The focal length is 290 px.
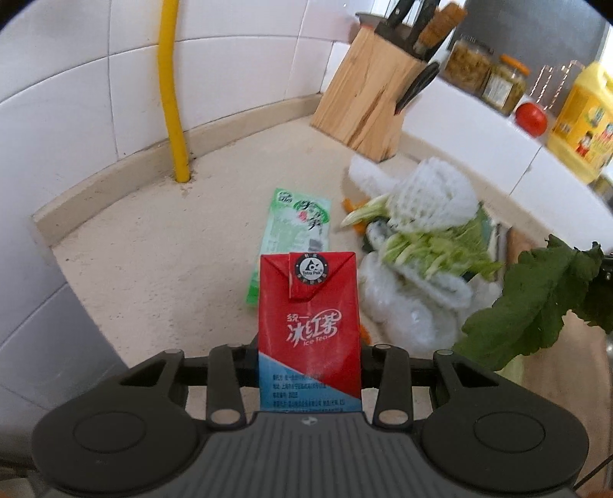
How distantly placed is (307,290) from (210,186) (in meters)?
0.267

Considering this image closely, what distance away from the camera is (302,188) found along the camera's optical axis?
362mm

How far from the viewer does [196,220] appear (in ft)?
0.939

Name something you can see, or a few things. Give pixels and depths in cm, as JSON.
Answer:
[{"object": "red-and-blue iced-tea carton", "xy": [308, 326], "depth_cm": 11.0}]

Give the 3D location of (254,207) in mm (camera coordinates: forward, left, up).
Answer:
(319, 62, 68)

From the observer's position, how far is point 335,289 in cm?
11.4

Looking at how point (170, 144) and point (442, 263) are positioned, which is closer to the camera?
point (442, 263)

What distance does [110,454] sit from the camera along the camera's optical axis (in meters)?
0.040

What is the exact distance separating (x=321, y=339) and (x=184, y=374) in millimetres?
53

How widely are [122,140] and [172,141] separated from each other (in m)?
0.062

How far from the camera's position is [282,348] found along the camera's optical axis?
0.351 ft

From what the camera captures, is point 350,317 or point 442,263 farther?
point 442,263

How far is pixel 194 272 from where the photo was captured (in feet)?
0.808

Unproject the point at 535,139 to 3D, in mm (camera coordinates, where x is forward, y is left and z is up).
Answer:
(370, -429, 241)

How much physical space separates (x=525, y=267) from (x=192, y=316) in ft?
0.873

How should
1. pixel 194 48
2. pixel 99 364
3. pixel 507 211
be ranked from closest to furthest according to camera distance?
pixel 194 48, pixel 99 364, pixel 507 211

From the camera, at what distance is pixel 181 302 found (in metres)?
0.225

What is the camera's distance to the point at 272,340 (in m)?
0.108
